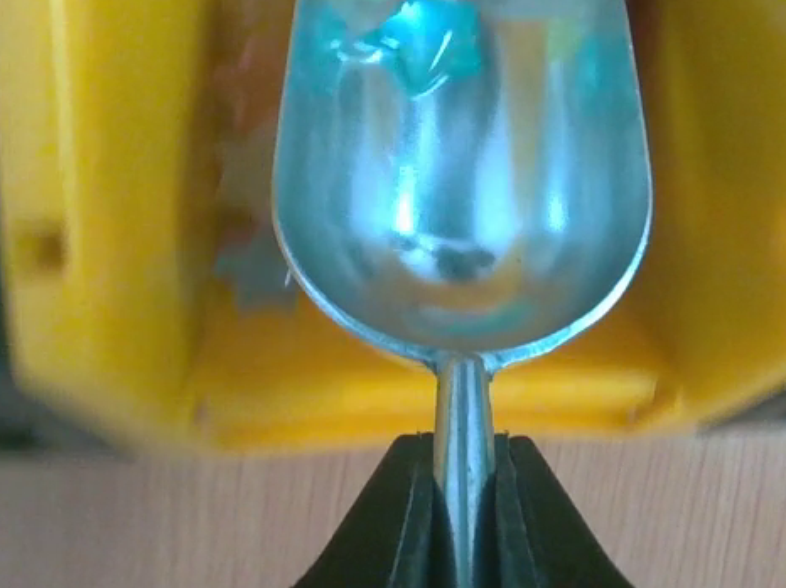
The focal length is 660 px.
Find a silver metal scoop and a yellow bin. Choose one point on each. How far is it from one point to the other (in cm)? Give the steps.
Silver metal scoop: pixel (464, 221), depth ≈ 11.3 cm
Yellow bin: pixel (768, 5), depth ≈ 10.5 cm
Difference across the image ≈ 5.9 cm
Depth difference = 11.3 - 10.5 = 0.8 cm
Straight-line distance = sqrt(difference across the image^2 + depth difference^2) = sqrt(5.9^2 + 0.8^2) = 6.0 cm
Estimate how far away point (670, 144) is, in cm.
13.7
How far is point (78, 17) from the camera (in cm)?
8.0
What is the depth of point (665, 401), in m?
0.14
